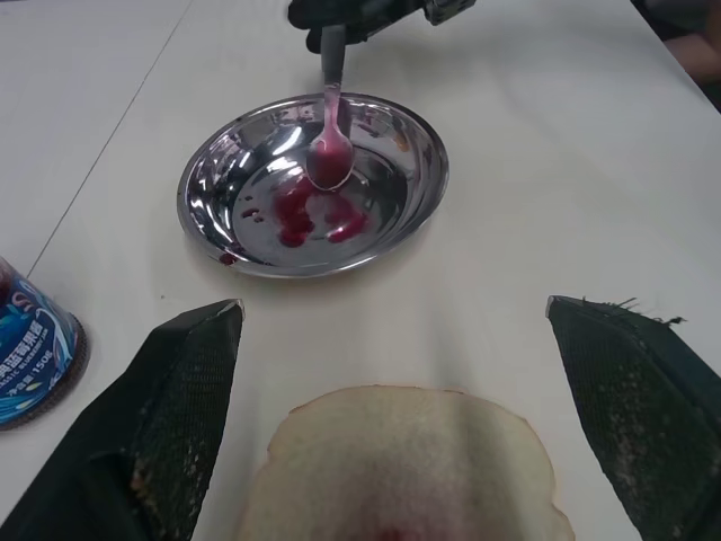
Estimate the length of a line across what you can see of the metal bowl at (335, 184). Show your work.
Physical size ≈ 13.6 cm
Endpoints: (178, 190), (447, 181)
Size in pixels = √((447 − 178)² + (190 − 181)²) = 269 px
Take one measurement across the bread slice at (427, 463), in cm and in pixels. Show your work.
Physical size ≈ 9.4 cm
Endpoints: (267, 463), (550, 463)
Size in pixels = 550 − 267 = 283 px
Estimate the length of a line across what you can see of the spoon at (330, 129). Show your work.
Physical size ≈ 9.4 cm
Endpoints: (330, 26), (330, 189)
Size in pixels = 189 − 26 = 163 px
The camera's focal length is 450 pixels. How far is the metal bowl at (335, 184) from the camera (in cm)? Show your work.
Depth = focal length × physical size ÷ size in pixels = 450 × 13.6 ÷ 269 = 22.8 cm
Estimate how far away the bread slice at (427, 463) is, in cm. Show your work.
Depth = focal length × physical size ÷ size in pixels = 450 × 9.4 ÷ 283 = 14.9 cm
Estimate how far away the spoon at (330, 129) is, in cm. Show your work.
Depth = focal length × physical size ÷ size in pixels = 450 × 9.4 ÷ 163 = 26.0 cm
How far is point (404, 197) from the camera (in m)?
0.23
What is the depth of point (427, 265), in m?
0.21
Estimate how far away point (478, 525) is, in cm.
13.4
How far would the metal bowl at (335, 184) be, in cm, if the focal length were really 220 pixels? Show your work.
Depth = focal length × physical size ÷ size in pixels = 220 × 13.6 ÷ 269 = 11.1 cm
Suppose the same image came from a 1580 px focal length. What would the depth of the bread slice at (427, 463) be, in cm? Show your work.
Depth = focal length × physical size ÷ size in pixels = 1580 × 9.4 ÷ 283 = 52.5 cm
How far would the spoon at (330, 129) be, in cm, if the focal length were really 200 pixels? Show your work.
Depth = focal length × physical size ÷ size in pixels = 200 × 9.4 ÷ 163 = 11.5 cm
